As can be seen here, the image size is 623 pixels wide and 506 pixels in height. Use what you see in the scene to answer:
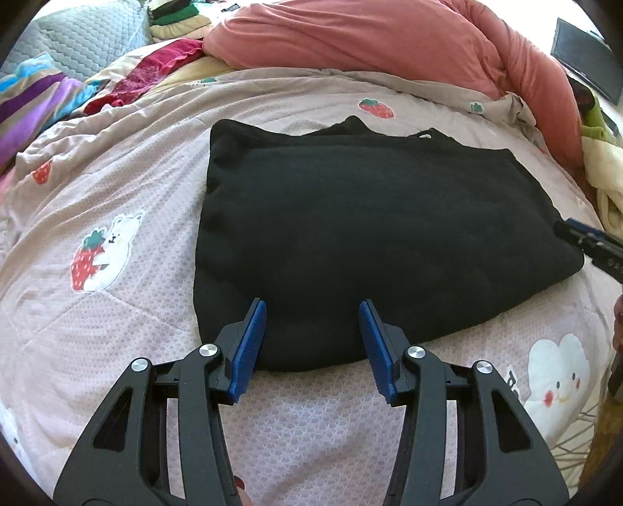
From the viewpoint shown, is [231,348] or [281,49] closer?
[231,348]

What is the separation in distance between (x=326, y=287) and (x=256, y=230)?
55mm

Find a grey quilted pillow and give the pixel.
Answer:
(85, 35)

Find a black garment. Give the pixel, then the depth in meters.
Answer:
(361, 233), 0.144 meters

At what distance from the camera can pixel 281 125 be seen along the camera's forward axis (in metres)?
0.270

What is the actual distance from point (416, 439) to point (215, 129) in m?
0.249

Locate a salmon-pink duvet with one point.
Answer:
(389, 42)

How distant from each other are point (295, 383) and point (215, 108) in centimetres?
35.1

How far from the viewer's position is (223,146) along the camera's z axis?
185 millimetres

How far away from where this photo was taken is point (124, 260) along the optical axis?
15.3 centimetres

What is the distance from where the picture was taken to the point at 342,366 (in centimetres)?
11.7

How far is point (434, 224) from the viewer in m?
0.158

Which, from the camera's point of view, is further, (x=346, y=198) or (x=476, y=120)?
(x=476, y=120)

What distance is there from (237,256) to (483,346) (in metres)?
0.173

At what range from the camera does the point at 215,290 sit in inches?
4.85

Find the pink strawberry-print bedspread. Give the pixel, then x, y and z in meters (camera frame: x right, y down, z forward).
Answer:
[116,311], at (-0.138, 0.045, 0.125)

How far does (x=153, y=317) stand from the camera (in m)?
0.123

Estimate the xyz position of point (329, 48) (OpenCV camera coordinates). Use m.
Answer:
(0.037, -0.397, 0.354)

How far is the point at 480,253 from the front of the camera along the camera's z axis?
0.480ft

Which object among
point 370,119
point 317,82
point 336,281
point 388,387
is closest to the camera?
point 388,387

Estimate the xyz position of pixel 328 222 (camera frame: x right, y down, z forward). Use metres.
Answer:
(0.011, -0.016, 0.147)
